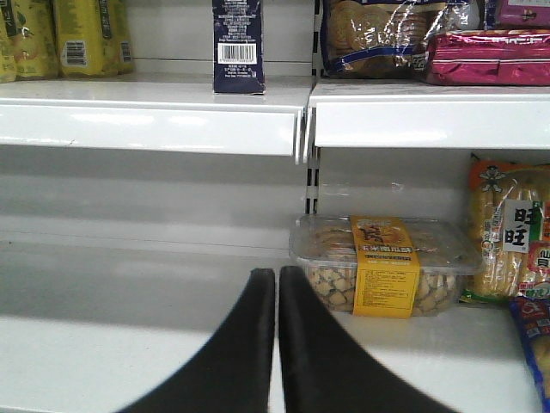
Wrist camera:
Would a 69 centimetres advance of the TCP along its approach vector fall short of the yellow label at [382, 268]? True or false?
False.
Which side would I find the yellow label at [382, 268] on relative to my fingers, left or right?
right
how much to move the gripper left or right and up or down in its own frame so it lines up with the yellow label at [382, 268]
Right 13.2 centimetres, down 20.0 centimetres.
